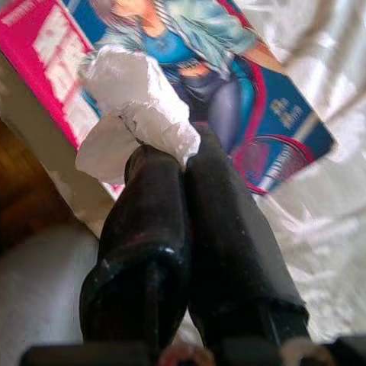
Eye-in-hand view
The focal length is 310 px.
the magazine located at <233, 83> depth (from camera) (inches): 8
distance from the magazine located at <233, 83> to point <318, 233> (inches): 5
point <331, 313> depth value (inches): 10
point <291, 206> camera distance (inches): 10
